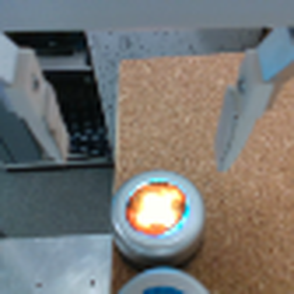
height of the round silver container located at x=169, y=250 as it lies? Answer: It's 1.6 inches tall.
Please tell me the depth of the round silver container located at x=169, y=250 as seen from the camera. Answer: I'd estimate 9.4 inches.
